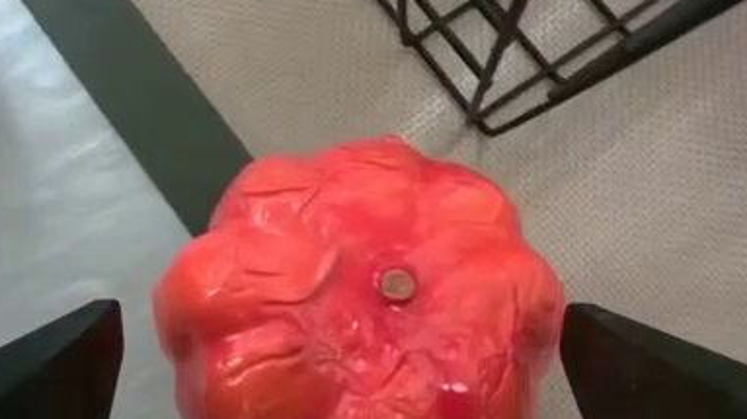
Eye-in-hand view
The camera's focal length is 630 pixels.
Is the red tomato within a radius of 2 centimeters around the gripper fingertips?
yes

